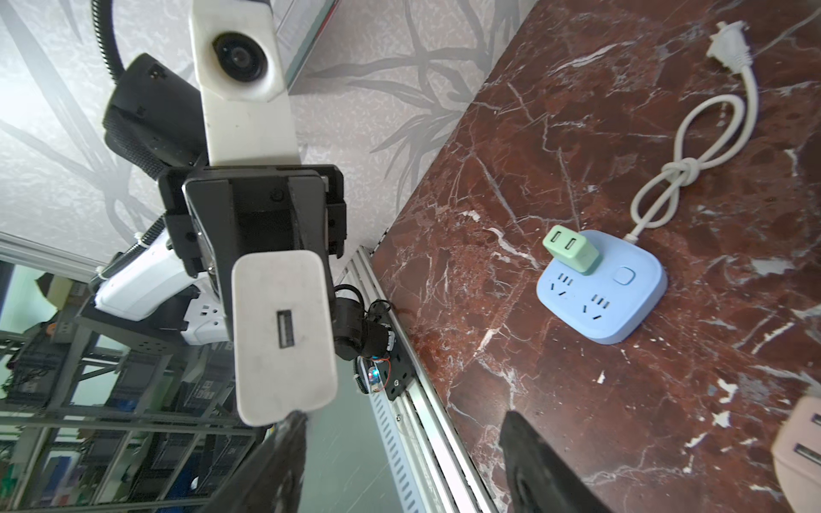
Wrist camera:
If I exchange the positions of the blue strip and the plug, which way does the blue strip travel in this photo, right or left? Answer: Left.
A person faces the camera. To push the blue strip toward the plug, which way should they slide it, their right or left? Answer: Right.
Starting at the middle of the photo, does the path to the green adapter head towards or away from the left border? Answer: Away from.
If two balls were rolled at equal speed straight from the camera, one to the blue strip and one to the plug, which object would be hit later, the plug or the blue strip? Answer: The blue strip.
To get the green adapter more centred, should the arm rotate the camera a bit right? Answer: Yes.
